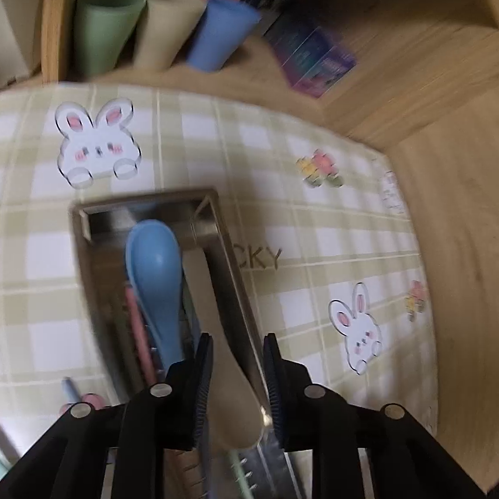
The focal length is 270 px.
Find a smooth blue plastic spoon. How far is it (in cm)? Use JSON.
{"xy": [156, 278], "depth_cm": 16.9}
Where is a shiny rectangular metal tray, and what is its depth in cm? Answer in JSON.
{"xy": [230, 261], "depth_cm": 16.9}
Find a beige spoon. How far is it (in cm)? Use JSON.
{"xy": [230, 396], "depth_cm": 16.3}
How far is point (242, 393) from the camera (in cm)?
16.6
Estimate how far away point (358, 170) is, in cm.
35.1
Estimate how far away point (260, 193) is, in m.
0.247
